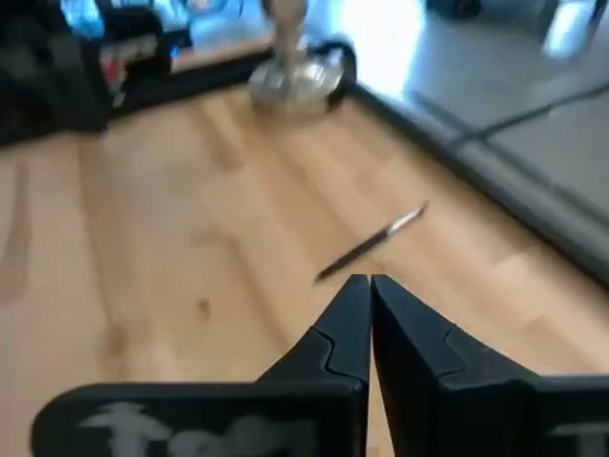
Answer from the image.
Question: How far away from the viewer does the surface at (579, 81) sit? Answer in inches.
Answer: 87.6 in

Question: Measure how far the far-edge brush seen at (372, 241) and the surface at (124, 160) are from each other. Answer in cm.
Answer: 31.7 cm

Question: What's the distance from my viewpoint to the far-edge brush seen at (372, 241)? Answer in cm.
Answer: 36.5 cm

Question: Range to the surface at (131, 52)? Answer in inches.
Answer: 13.7 in

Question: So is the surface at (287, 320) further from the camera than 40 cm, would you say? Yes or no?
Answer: No

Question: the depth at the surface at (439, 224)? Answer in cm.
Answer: 37.7 cm

